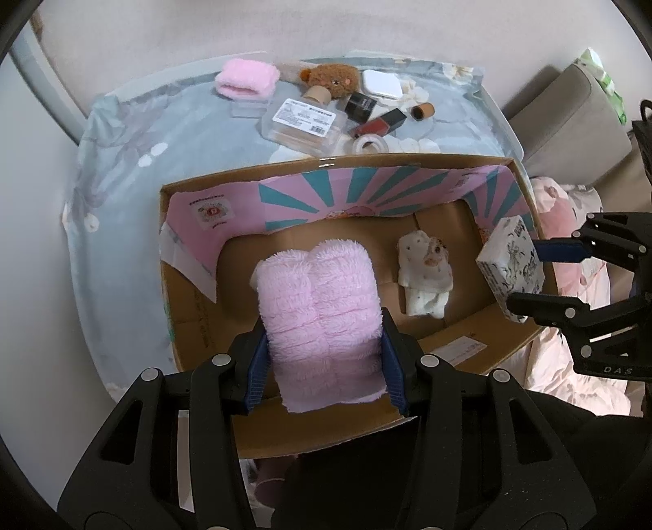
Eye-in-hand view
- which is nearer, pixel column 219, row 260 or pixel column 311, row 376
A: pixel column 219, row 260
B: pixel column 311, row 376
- B: pixel column 311, row 376
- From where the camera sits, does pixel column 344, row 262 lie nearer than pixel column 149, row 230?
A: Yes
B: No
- A: Yes
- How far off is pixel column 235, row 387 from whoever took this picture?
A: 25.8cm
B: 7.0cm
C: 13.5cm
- B: 7.0cm
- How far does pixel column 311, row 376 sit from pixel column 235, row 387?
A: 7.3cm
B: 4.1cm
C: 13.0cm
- B: 4.1cm
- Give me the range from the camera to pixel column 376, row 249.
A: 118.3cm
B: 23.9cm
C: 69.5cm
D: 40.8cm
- B: 23.9cm
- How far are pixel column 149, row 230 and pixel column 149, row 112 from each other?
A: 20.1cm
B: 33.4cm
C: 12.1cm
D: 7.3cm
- A: 20.1cm
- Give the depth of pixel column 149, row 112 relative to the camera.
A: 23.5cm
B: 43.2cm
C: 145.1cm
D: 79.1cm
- A: 23.5cm
